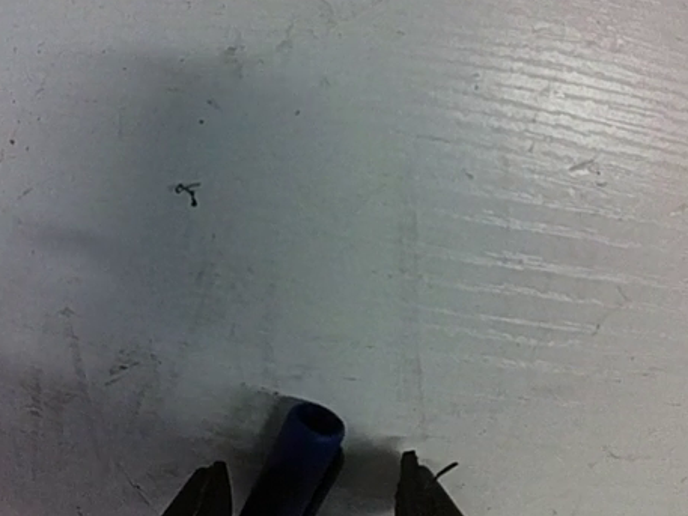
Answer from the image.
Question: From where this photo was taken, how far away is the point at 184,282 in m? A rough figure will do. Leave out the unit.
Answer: 0.09

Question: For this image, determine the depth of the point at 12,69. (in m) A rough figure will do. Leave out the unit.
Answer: 0.08

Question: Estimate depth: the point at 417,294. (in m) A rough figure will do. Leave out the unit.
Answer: 0.09

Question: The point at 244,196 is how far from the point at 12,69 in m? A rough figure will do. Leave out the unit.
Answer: 0.06

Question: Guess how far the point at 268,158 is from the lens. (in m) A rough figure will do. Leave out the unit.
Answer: 0.09

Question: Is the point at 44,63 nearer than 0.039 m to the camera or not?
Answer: no

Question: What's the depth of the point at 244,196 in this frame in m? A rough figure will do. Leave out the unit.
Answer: 0.09

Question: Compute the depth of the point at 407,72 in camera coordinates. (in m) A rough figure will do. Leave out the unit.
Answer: 0.08

